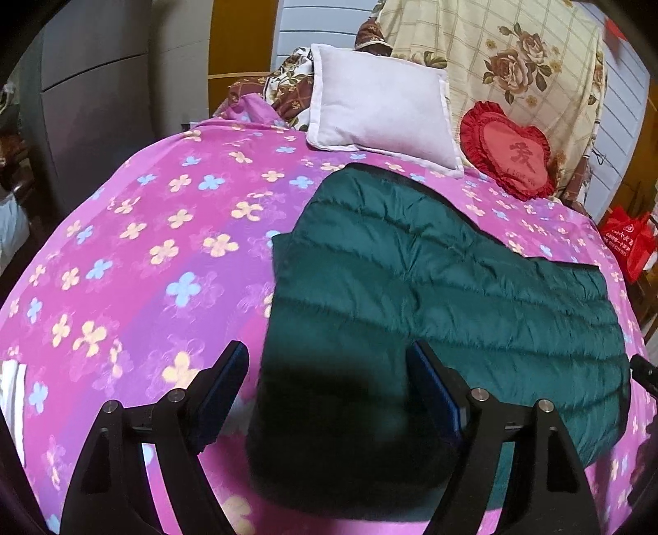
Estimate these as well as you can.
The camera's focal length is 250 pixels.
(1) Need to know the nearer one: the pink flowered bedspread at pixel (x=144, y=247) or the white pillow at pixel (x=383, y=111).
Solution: The nearer one is the pink flowered bedspread.
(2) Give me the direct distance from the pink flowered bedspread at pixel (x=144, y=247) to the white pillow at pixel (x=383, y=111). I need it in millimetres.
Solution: I get 544 millimetres.
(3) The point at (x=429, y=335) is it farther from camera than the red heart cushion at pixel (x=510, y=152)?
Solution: no
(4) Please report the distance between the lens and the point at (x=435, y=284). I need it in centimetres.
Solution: The depth is 15.8 centimetres.
